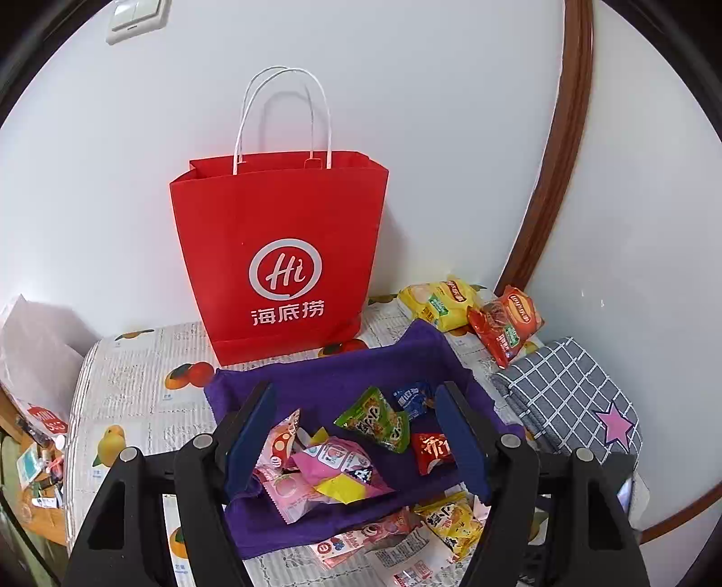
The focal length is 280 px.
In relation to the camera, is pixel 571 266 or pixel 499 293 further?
pixel 499 293

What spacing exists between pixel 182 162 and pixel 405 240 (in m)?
0.390

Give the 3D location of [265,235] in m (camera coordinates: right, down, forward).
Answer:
(-0.093, -0.079, 0.262)

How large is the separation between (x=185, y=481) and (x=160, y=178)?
37.7cm

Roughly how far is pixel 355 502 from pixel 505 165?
613 mm

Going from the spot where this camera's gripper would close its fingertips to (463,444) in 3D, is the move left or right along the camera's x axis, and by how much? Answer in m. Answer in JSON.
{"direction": "right", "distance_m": 0.036}

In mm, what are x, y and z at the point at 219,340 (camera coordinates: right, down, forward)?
(-185, 36, 339)

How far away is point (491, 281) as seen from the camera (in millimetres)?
676

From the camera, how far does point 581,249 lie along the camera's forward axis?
471 millimetres

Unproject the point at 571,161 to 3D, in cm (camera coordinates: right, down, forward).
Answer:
(48.4, -34.5, 41.5)

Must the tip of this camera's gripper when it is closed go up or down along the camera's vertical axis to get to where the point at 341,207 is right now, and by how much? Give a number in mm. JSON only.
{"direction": "up", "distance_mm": 144}

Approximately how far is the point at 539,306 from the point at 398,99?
1.962 feet

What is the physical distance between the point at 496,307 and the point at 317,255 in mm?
337

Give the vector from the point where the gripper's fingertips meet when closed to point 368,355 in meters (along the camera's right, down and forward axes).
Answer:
(0.016, 0.022, 0.252)

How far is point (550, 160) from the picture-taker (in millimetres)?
445

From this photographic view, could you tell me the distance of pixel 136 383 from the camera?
0.311 meters

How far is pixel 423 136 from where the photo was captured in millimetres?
362

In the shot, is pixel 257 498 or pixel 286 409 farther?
pixel 286 409

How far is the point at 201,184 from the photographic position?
0.656ft

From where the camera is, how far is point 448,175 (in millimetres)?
427

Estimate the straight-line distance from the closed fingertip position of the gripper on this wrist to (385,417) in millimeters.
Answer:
181

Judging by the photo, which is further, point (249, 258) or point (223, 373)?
point (223, 373)

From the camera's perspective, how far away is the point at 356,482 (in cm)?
20.7

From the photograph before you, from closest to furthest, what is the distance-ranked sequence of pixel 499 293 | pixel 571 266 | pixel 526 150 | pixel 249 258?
pixel 249 258 < pixel 526 150 < pixel 571 266 < pixel 499 293

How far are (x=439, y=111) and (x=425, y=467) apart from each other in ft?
1.646

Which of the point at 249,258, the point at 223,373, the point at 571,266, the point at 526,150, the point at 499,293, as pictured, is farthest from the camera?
the point at 499,293

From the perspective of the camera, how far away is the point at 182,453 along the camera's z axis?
0.061 m
